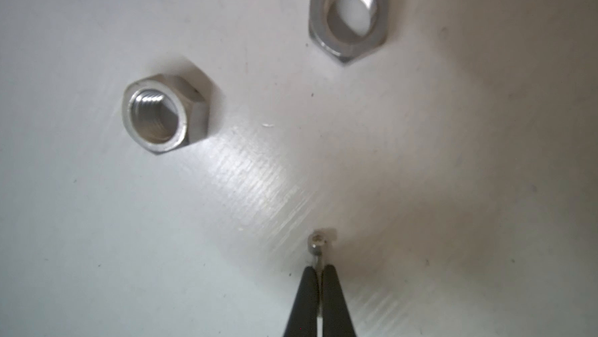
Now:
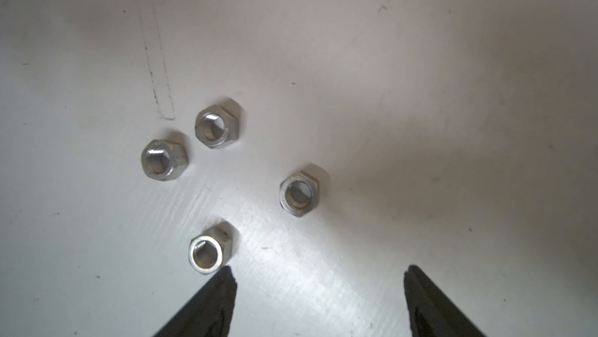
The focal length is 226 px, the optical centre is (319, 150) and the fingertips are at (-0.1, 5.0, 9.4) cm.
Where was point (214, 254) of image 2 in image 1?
[173, 121]
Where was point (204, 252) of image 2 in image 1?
[156, 115]
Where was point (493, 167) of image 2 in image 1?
out of view
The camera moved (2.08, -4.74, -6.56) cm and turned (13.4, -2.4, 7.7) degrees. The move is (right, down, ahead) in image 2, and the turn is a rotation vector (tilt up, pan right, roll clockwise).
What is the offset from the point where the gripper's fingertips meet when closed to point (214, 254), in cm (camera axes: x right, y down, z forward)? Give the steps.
Same point in image 1: (173, 121)
Lens distortion: small, but non-square pixels can throw off triangulation
Depth ≈ 14.6 cm
Right of the camera ≈ -6.8 cm
Down from the camera ≈ 6.3 cm
From the fingertips = (right, down, depth) - fingertips = (-6.8, 6.3, 14.6) - (-0.1, 5.0, 9.4) = (-6.7, 1.3, 5.2) cm
Would closing now pinch that exact spot? no
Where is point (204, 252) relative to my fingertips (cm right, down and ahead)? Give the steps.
Same point in image 1: (156, 115)
Lens distortion: small, but non-square pixels can throw off triangulation
Depth ≈ 14.7 cm
Right of the camera ≈ -7.5 cm
Down from the camera ≈ 6.3 cm
From the fingertips = (right, down, depth) - fingertips = (-7.5, 6.3, 14.7) - (-0.1, 5.0, 9.4) = (-7.4, 1.3, 5.3) cm
Would closing now pinch that exact spot? no
